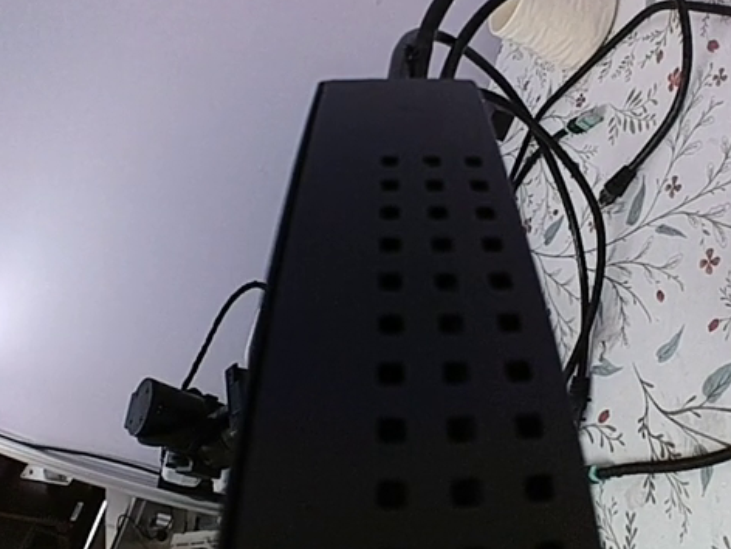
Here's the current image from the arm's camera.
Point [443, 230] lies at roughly 6 cm from the camera.
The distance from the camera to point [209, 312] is 76 cm.
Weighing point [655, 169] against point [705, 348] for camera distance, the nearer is point [705, 348].
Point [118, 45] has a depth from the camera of 64 cm.
